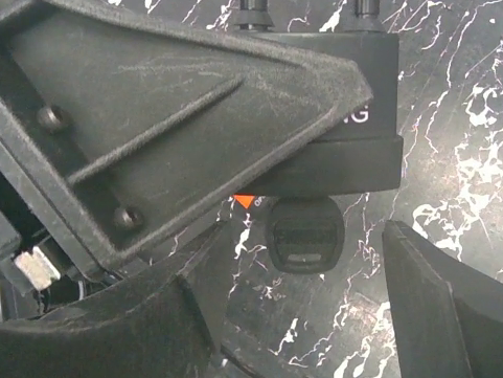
In the camera image, which one lacks the other on its right side: the padlock at (348, 162) or the shackle at (253, 18)? Answer: the padlock
From the camera's view, which side of the shackle at (253, 18) should you push, left or right, to slide it toward the padlock at (348, 162)? Answer: left
Reading the picture as a north-up map, is the shackle at (253, 18) further north than the padlock at (348, 162)? Answer: yes
